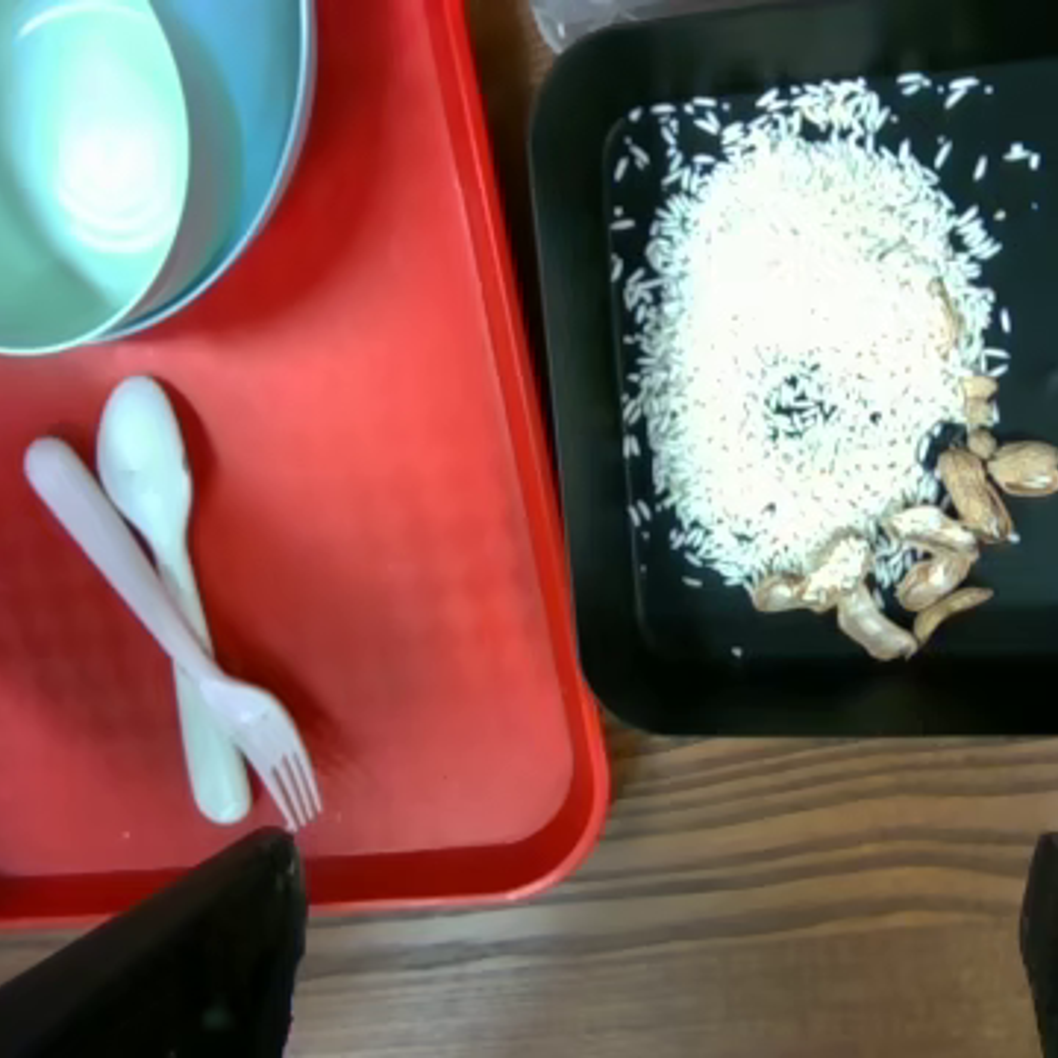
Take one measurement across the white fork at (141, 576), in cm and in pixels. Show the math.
Actual size ≈ 15.7 cm
Edge pixels: (39, 441), (319, 812)
Size in the image = sqrt((319 - 39)^2 + (812 - 441)^2) = 465 px
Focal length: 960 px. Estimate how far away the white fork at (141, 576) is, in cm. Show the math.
Distance = focal length * actual size / size in the image = 960 * 15.7 / 465 = 32.4 cm
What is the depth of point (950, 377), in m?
0.268
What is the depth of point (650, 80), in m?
0.261
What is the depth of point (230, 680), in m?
0.326
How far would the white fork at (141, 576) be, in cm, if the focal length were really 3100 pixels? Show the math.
Distance = focal length * actual size / size in the image = 3100 * 15.7 / 465 = 104.7 cm
